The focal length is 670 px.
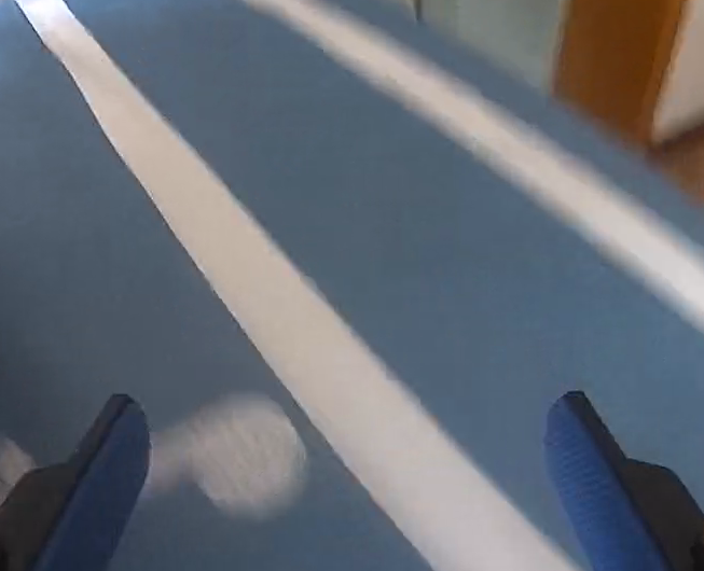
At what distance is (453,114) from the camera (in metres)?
0.296

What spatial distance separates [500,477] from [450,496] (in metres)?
0.015

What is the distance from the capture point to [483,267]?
0.750 ft

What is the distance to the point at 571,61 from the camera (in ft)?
4.782

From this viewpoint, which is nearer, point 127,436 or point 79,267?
point 127,436

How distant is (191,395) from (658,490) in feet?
0.460

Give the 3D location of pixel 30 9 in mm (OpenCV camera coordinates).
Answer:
(-223, -188, 392)

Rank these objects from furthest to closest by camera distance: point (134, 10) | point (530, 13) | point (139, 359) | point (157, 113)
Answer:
point (530, 13)
point (134, 10)
point (157, 113)
point (139, 359)

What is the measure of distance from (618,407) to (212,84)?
0.239 m

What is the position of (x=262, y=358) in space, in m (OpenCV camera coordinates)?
(-0.027, 0.022, 0.202)

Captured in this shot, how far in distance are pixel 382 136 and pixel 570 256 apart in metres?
0.100

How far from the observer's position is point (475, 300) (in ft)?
0.718

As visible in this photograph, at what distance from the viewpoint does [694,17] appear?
47.59 inches

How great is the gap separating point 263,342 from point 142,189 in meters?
0.095

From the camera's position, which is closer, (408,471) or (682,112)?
(408,471)

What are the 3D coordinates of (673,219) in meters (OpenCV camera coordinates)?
(0.131, -0.025, 0.248)

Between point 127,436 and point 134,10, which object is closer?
point 127,436

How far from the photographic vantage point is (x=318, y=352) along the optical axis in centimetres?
20.3

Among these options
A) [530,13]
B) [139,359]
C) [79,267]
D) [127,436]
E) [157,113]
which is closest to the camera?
[127,436]

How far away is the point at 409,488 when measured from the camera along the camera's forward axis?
172 mm

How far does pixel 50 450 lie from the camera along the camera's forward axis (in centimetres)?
17.5

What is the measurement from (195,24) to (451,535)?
0.320 metres

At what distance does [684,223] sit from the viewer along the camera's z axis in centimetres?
24.6
